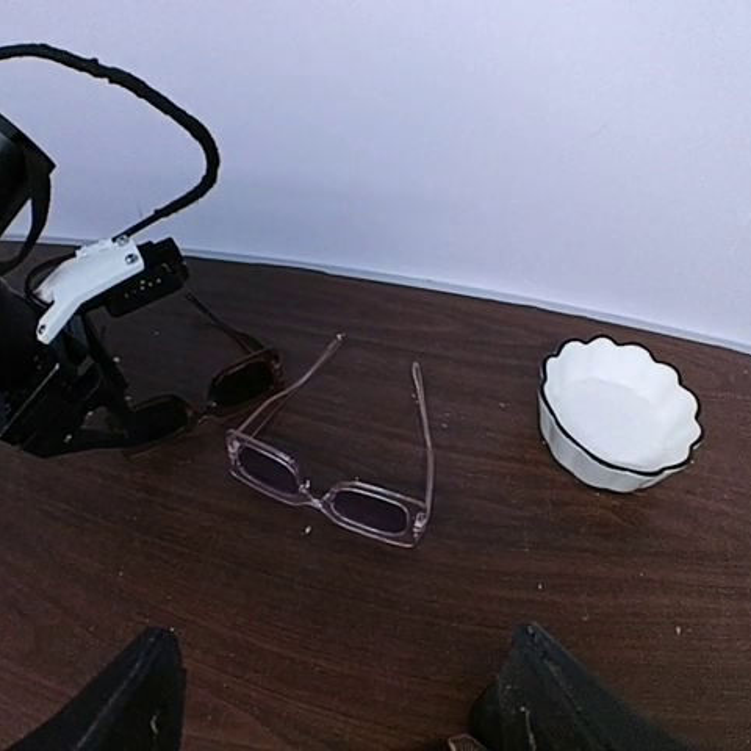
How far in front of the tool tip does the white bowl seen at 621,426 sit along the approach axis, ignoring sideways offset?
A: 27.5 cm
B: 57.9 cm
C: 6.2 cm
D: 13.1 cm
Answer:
A
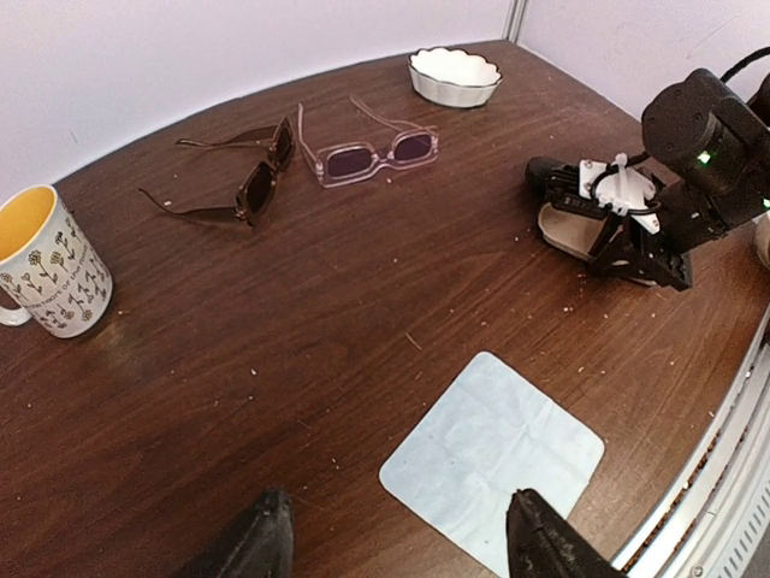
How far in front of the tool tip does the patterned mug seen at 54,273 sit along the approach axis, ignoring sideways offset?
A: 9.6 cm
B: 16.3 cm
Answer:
B
